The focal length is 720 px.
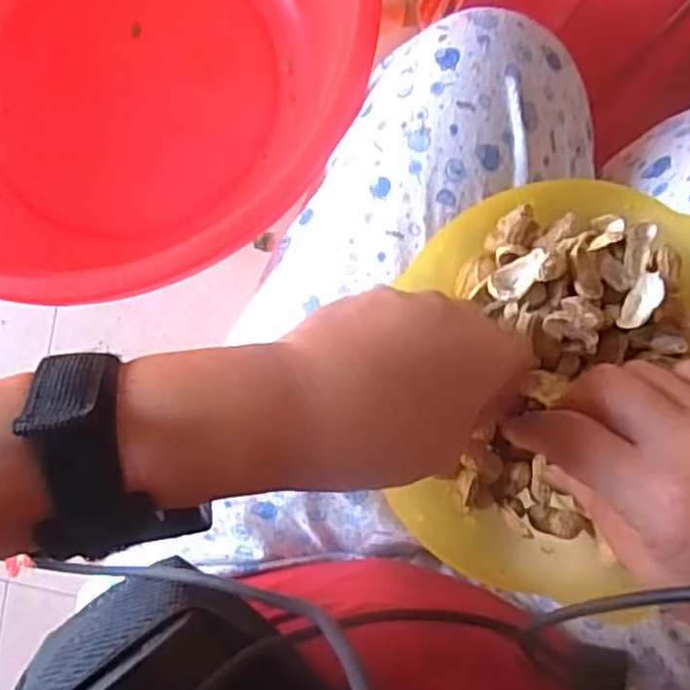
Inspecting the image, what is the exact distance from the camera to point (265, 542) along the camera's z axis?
374 mm

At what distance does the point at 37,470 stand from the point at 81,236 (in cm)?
36.8

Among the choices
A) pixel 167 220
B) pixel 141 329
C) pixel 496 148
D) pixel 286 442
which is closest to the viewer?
pixel 286 442

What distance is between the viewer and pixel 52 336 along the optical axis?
786 mm

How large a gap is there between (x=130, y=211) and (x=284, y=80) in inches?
5.96

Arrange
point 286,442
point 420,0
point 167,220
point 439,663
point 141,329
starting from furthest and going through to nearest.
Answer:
point 141,329 → point 420,0 → point 167,220 → point 439,663 → point 286,442

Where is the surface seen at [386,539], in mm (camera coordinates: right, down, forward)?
(20, 99, 374)

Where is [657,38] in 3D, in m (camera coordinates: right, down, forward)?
(0.199, -0.199, 0.489)

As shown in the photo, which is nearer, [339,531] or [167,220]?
[339,531]

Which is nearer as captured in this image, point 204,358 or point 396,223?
point 204,358

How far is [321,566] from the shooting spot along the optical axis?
1.234 ft

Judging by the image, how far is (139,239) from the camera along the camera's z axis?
0.533 meters

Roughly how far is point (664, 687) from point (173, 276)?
320mm

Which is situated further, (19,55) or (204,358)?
(19,55)

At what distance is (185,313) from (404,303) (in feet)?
1.857

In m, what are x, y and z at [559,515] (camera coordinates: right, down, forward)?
(0.098, 0.079, 0.348)

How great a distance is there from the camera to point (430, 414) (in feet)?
0.811

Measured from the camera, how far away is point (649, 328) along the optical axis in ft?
1.163

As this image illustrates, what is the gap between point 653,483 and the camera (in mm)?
259

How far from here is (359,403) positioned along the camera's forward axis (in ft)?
0.758

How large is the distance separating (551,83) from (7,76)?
1.359 feet

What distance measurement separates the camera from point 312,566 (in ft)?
1.237

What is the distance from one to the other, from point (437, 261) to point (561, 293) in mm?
60
